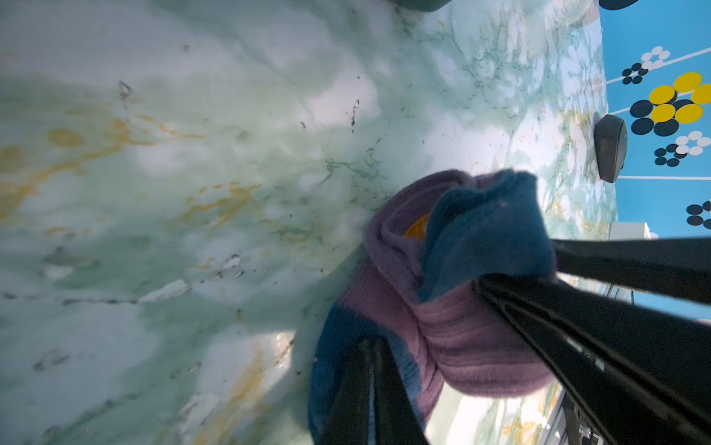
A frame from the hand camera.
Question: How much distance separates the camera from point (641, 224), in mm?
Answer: About 398 mm.

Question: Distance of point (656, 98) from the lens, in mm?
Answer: About 426 mm.

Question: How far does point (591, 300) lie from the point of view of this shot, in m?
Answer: About 0.063 m.

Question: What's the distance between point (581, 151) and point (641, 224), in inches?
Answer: About 7.7 in.

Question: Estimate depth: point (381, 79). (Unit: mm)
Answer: About 121 mm.

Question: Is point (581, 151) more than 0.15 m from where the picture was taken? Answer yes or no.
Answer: Yes.

